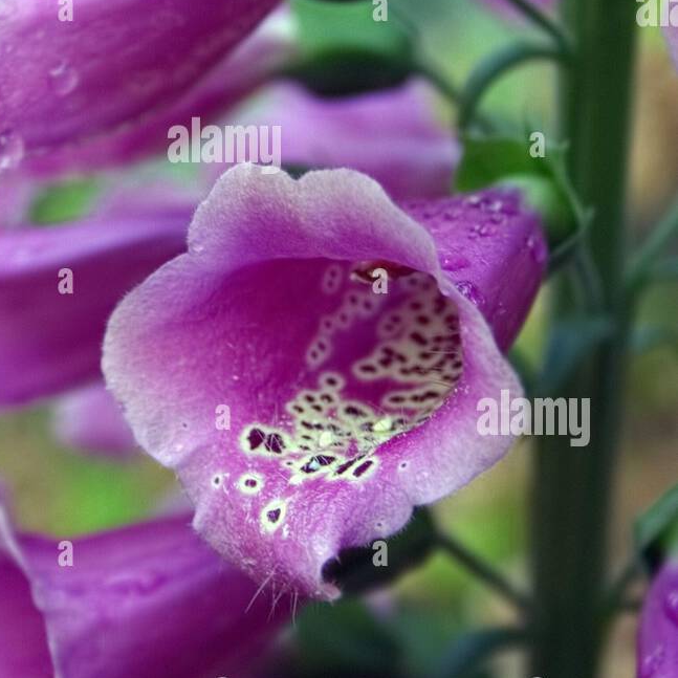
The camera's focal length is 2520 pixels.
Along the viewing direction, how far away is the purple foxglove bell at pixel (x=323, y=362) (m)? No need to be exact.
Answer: That's 0.22 metres.
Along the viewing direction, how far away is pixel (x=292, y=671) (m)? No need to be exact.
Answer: That's 0.29 metres.
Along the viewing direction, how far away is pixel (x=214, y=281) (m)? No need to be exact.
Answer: That's 0.21 metres.
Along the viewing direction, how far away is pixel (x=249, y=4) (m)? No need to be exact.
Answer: That's 0.24 metres.
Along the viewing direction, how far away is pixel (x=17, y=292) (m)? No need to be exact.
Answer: That's 0.26 metres.
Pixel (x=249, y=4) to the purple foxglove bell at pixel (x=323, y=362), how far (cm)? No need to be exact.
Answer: The distance is about 4 centimetres.
